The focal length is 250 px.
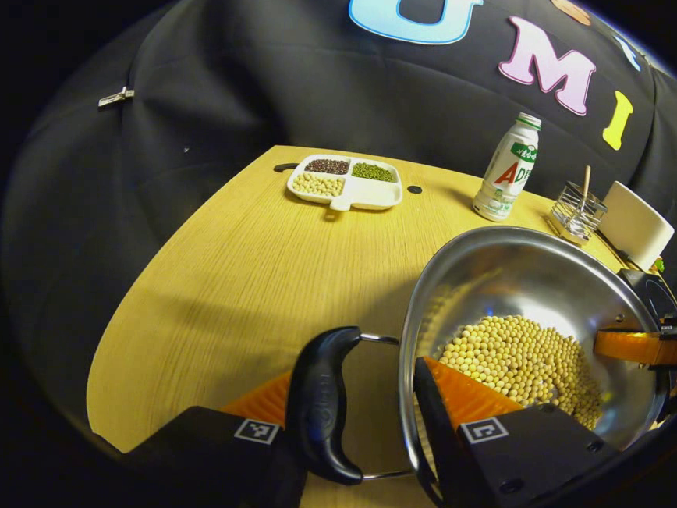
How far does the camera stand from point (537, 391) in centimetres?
12.5

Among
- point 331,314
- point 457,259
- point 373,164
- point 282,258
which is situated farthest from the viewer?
point 373,164

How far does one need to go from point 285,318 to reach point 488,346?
0.171m

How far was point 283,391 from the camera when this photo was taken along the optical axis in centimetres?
9.5

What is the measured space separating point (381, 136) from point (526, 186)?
476 mm

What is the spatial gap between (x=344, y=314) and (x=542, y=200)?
24.27 inches

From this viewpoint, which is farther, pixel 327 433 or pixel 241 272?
pixel 241 272

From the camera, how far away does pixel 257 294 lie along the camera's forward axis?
20.4 centimetres

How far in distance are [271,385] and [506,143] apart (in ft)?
1.330

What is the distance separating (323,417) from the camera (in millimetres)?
75

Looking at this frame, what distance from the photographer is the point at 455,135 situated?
511 millimetres

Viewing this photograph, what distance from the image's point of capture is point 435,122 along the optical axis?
494 mm

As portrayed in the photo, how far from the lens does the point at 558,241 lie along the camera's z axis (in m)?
0.172

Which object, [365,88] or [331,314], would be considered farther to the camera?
[365,88]

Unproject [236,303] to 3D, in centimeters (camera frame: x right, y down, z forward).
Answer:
(-8.6, 4.6, 19.4)

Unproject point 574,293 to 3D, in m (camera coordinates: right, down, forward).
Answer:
(0.248, 0.049, 0.173)

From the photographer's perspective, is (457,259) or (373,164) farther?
(373,164)

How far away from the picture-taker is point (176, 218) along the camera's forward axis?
550 mm

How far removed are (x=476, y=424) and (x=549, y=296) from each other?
0.720 ft

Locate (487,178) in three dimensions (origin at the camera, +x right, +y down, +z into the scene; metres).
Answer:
(0.227, -0.136, 0.321)

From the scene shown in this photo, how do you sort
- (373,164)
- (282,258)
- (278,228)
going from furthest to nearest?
1. (373,164)
2. (278,228)
3. (282,258)

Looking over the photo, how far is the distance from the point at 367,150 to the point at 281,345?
535 millimetres

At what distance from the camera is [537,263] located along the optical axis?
182 mm
